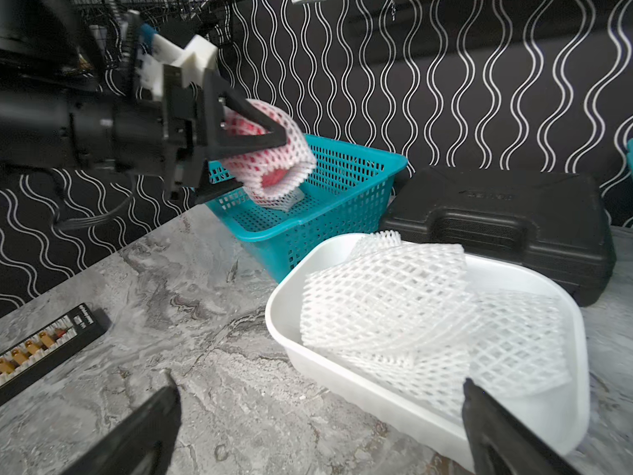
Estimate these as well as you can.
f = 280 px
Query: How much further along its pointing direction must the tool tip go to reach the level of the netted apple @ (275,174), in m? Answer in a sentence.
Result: Depth-wise, along the approach, the netted apple @ (275,174) lies in front of the fingers by 0.237 meters.
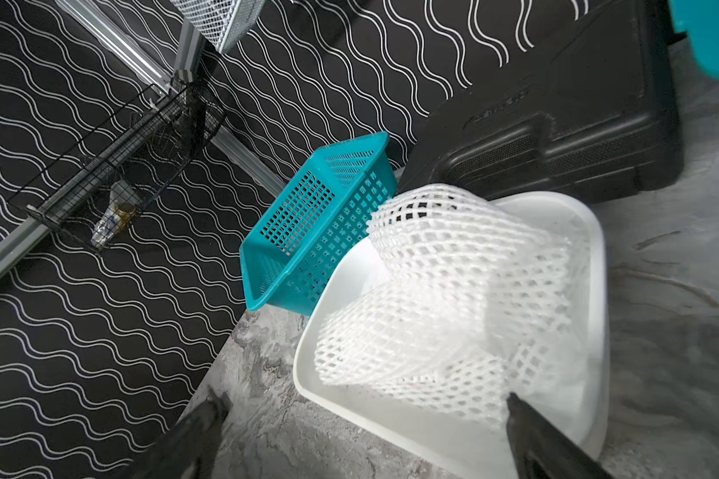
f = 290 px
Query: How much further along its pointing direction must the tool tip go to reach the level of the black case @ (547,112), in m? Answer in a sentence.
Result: Depth-wise, along the approach, the black case @ (547,112) lies in front of the fingers by 0.191 meters.
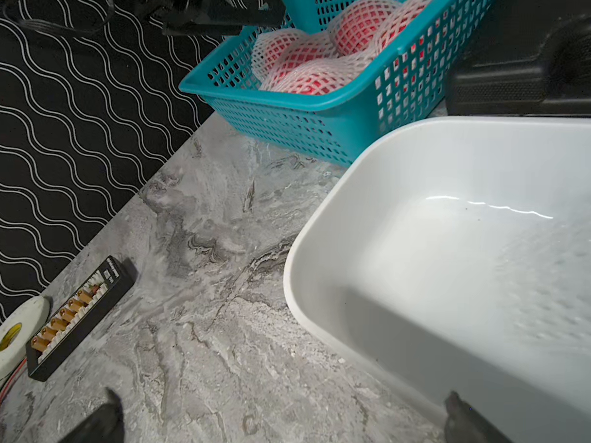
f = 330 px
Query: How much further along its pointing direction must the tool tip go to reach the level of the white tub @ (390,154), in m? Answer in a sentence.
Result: Depth-wise, along the approach, the white tub @ (390,154) lies in front of the fingers by 0.180 meters.
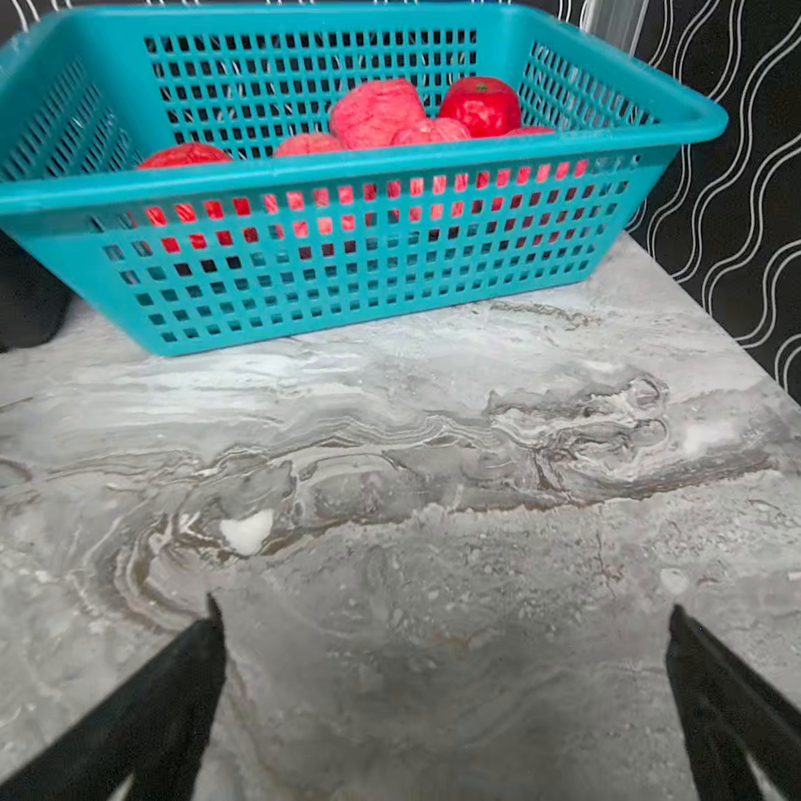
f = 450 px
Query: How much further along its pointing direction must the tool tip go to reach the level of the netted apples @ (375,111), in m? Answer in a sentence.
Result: Depth-wise, along the approach, the netted apples @ (375,111) lies in front of the fingers by 0.308 meters.
